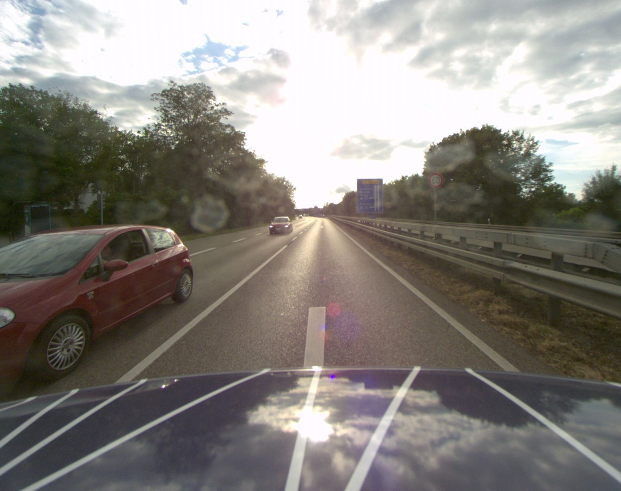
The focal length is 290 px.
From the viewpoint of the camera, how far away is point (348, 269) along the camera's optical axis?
8.80 m

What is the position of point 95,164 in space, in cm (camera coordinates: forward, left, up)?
(3733, 2735, 1034)

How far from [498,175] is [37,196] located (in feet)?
145

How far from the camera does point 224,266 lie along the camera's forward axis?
9999mm

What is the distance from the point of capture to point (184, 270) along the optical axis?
5399mm

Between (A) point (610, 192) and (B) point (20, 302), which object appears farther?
(A) point (610, 192)

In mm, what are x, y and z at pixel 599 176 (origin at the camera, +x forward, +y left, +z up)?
(29137, -30368, 7196)

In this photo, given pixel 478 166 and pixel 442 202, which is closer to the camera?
pixel 478 166

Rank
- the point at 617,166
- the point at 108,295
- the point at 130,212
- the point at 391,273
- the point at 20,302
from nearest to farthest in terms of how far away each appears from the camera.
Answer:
the point at 20,302 → the point at 108,295 → the point at 391,273 → the point at 130,212 → the point at 617,166

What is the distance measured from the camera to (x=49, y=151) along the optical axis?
27.3 metres

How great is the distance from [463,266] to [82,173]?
39580 mm

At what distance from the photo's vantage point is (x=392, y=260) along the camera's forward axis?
990 cm

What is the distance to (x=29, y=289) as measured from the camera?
3021 millimetres

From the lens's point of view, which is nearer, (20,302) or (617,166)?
(20,302)

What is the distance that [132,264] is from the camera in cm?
464

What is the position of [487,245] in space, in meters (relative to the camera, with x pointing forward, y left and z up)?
(5.02, -3.10, 0.00)

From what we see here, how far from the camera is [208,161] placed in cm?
3509

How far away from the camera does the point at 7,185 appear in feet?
84.7

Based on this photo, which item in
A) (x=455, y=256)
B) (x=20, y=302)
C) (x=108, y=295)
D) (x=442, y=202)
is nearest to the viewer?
(x=20, y=302)

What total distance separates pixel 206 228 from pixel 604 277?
32677mm

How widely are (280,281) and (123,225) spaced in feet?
62.3

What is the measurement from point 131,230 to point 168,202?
614 cm

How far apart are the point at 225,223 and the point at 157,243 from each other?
109ft
